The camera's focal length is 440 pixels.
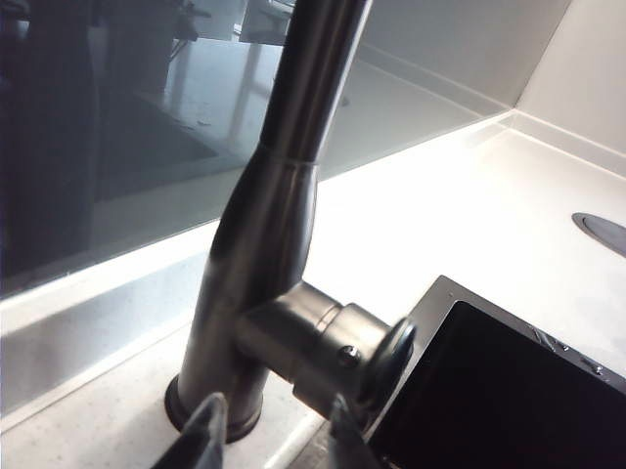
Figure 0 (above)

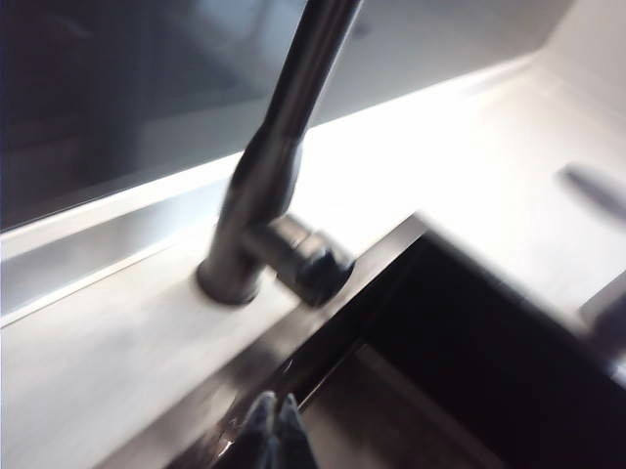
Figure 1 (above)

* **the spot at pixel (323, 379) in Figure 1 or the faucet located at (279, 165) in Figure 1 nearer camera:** the faucet located at (279, 165) in Figure 1
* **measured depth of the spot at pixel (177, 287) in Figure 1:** 313 mm
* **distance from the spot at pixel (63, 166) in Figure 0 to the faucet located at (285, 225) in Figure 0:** 95 mm
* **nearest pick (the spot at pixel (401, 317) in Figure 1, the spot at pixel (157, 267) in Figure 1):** the spot at pixel (157, 267) in Figure 1
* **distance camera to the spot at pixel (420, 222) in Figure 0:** 505 mm
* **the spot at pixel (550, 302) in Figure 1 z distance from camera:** 466 mm
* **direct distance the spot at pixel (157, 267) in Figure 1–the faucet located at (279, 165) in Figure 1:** 133 mm
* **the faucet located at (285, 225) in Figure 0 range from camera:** 165 mm
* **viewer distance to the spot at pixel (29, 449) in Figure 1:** 219 mm
